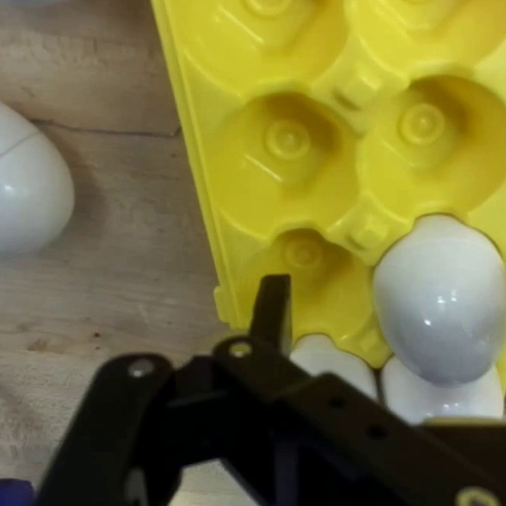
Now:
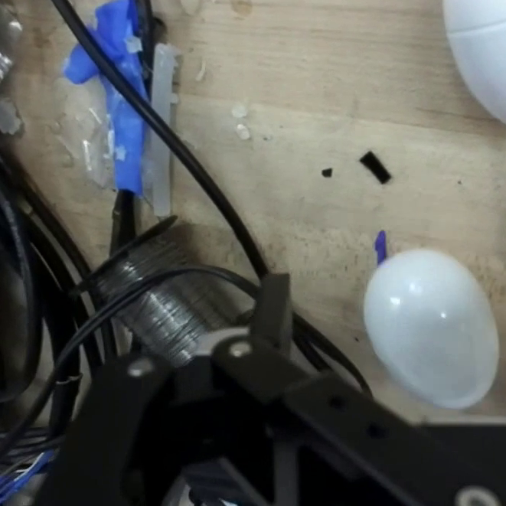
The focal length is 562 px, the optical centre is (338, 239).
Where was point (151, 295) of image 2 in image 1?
out of view
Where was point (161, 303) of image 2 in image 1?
out of view
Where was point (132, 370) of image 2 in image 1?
on the gripper
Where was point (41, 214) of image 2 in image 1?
out of view
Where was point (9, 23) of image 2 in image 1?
out of view
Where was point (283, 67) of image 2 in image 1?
out of view
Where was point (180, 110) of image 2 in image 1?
out of view
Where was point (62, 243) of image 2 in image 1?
out of view
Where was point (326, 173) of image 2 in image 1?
out of view
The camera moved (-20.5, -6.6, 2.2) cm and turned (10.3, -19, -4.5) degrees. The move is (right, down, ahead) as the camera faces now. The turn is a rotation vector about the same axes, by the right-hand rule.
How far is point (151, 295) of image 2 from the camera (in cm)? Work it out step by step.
Match in image 1: out of view, so can't triangulate
Depth by eye: about 22.4 cm
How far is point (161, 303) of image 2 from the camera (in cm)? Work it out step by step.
Match in image 1: out of view, so can't triangulate
Depth by eye: about 22.5 cm
